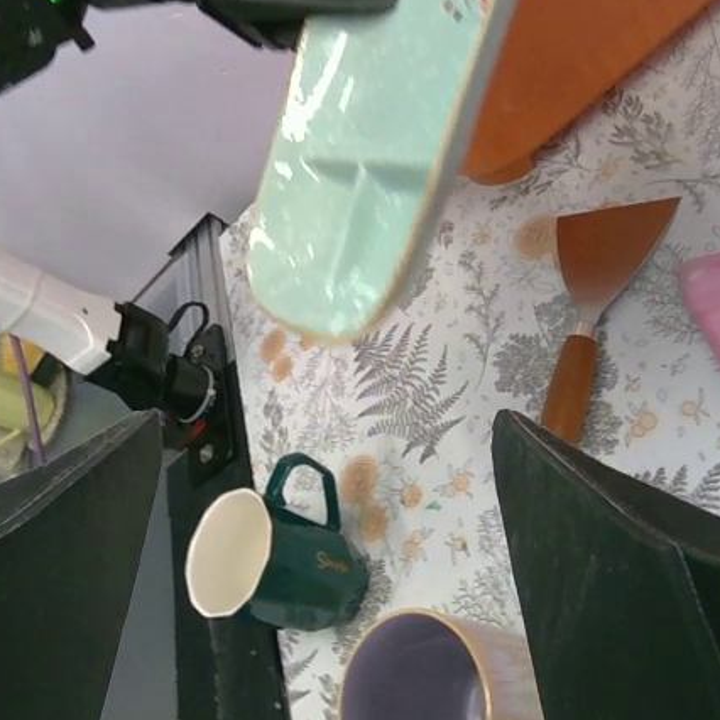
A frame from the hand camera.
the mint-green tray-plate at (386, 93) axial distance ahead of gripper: 165 millimeters
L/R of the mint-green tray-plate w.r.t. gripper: Right
